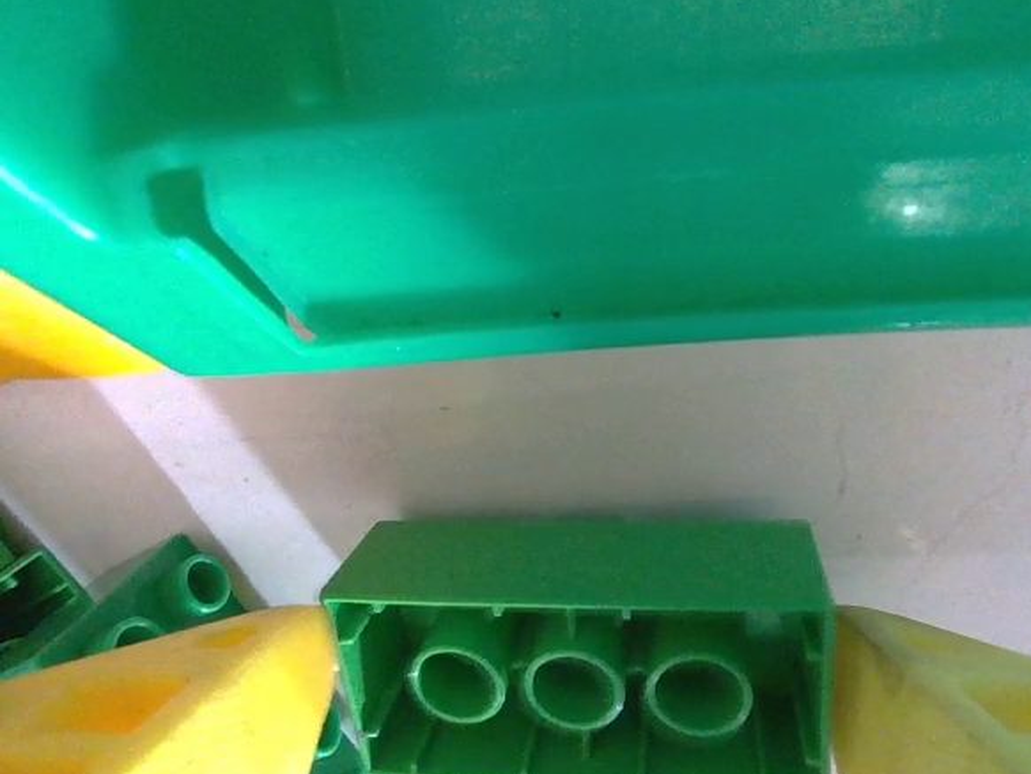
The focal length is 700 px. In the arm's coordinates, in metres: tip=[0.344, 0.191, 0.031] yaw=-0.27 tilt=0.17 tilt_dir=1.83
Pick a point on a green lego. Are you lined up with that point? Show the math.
Green lego: at (578, 663)
Going straight down, the gripper lands at: (573, 638)
Error right in the image: about 0.001 m
Error up in the image: about -0.006 m
Image right, in the arm's axes = (cos(yaw), sin(yaw)) = (cos(-0.27), sin(-0.27)) = (0.964, -0.267)
Image up, in the arm's axes = (-sin(yaw), cos(yaw)) = (0.267, 0.964)
Move = error right * image right + error up * image up = 0.001 * (0.964, -0.267) + (-0.006) * (0.267, 0.964) = (-0.001, -0.006) m
New position = tip + move = (0.344, 0.191) + (-0.001, -0.006) = (0.343, 0.185) m
Distance to move = sqrt((-0.001)^2 + (-0.006)^2) = 0.006 m
Lined up (within 0.02 m)? 0.006 < 0.02, so yes
